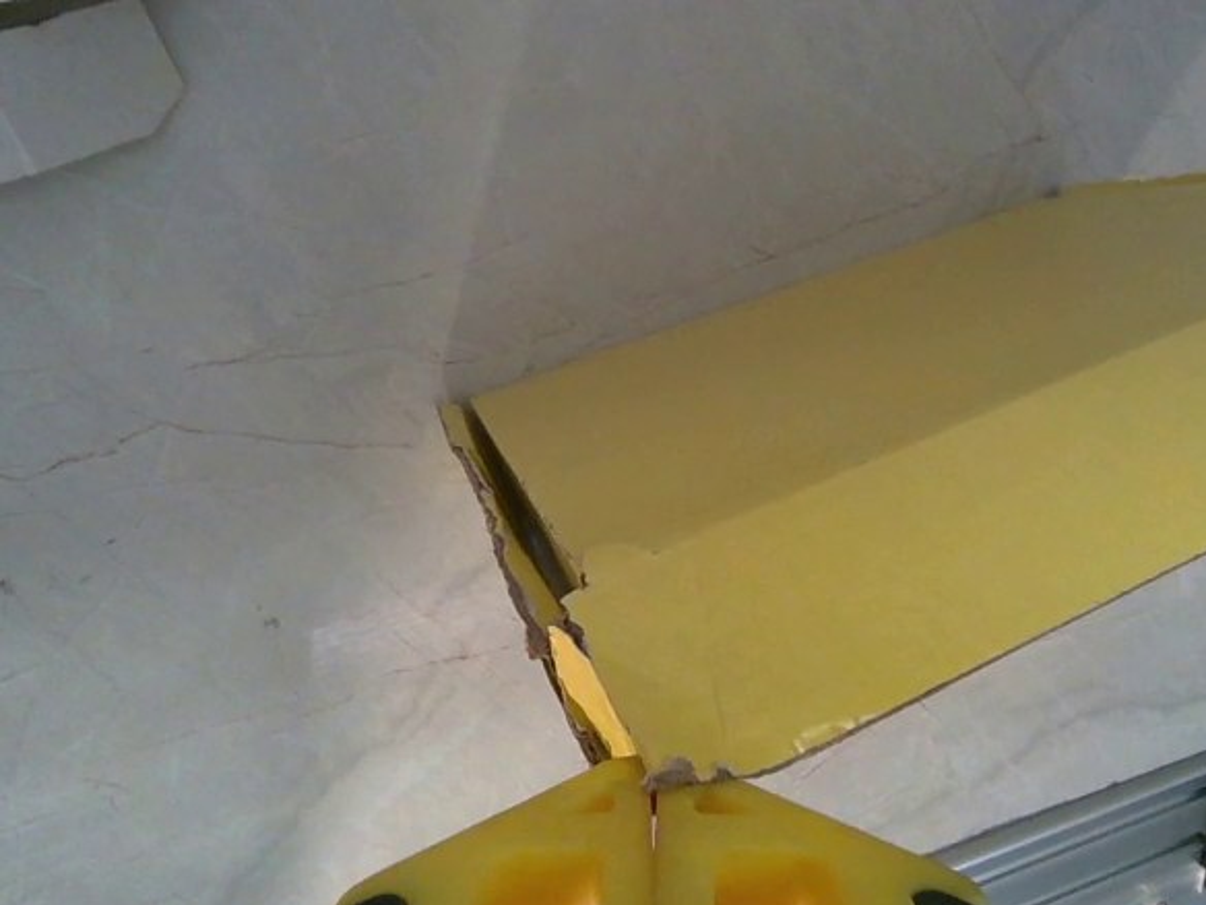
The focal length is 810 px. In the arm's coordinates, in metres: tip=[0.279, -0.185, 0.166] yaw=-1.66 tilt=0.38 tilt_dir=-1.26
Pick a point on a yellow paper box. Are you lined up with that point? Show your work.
Yellow paper box: at (889, 476)
Where the gripper would land: (468, 474)
Error right in the image ≈ 0.046 m
Error up in the image ≈ 0.028 m
Image right, in the arm's axes = (cos(yaw), sin(yaw)) = (cos(-1.66), sin(-1.66)) = (-0.089, -0.996)
Image up, in the arm's axes = (-sin(yaw), cos(yaw)) = (0.996, -0.089)
Move = error right × image right + error up × image up = 0.046 × (-0.089, -0.996) + 0.028 × (0.996, -0.089) = (0.024, -0.048) m
Goal = tip + move = (0.279, -0.185) + (0.024, -0.048) = (0.303, -0.233) m
Distance to move = √(0.024² + (-0.048)²) = 0.054 m
Lined up (within 0.02 m)? 0.054 ≥ 0.02, so no
